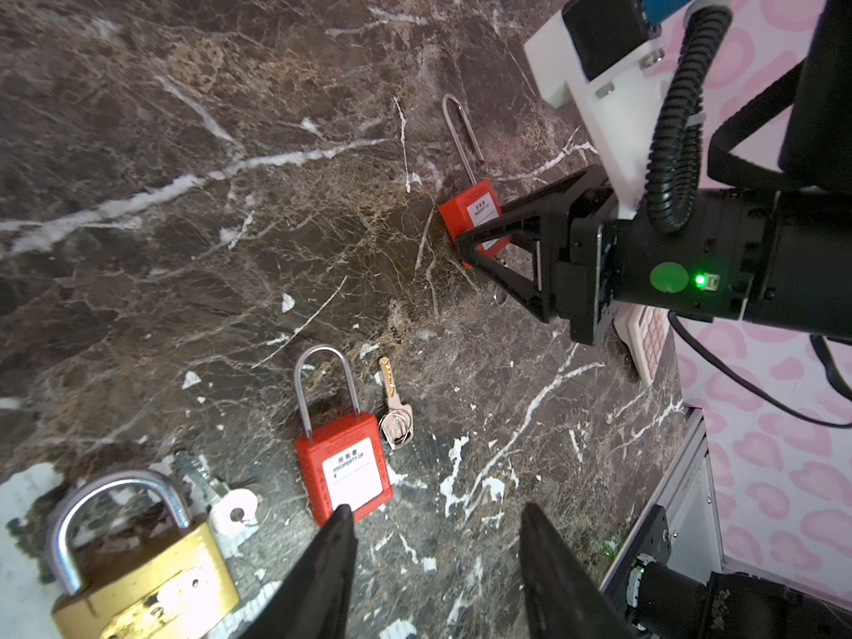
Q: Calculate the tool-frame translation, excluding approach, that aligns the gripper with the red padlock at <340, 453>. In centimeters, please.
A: To center the red padlock at <340, 453> on the tool axis, the gripper moves 4.5 cm to the left and 4.8 cm down.
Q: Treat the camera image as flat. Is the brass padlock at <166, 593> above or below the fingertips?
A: In the camera image, the brass padlock at <166, 593> is below the fingertips.
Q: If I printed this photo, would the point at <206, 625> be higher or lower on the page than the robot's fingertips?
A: In the photo, the point at <206, 625> appears lower than the robot's fingertips.
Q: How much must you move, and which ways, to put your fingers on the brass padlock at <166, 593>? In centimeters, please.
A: For the jaws to reach the brass padlock at <166, 593>, they need to travel 10.2 cm to the left, 6.2 cm down and 1.8 cm forward.
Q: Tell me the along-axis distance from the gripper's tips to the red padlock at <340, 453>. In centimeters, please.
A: Along where the gripper points, the separation between its tips and the red padlock at <340, 453> is 7.0 cm.
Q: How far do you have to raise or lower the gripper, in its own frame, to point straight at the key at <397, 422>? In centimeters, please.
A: The up/down move of the end effector in its own frame that lines it up with the key at <397, 422> is 6.3 cm down.
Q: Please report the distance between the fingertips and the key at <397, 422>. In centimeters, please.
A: Measured at the fingertips, my distance to the key at <397, 422> is 12.7 cm.
